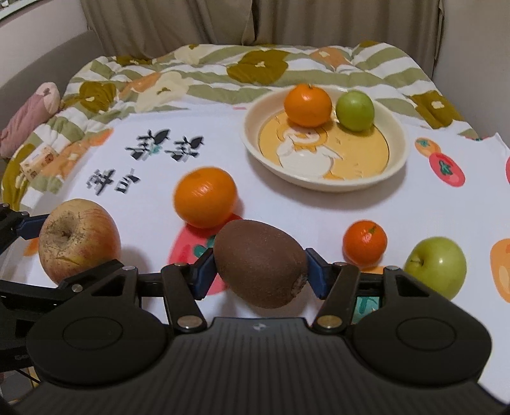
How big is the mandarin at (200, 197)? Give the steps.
True size ≈ 5.6 cm
Edge pixels: (173, 197), (236, 197)
Apparent size = 236 - 173 = 63 px
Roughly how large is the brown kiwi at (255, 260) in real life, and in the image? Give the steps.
True size ≈ 5.6 cm
Edge pixels: (217, 234), (300, 290)
Apparent size = √((300 - 217)² + (290 - 234)²) = 100 px
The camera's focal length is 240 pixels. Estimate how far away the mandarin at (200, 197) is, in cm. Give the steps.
Distance = focal length · true size / apparent size = 240 · 5.6 / 63 = 21.3 cm
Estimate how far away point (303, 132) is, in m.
0.289
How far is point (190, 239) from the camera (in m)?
0.213
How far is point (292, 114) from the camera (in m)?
0.278
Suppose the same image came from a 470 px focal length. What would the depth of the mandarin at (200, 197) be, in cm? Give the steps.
Distance = focal length · true size / apparent size = 470 · 5.6 / 63 = 41.8 cm
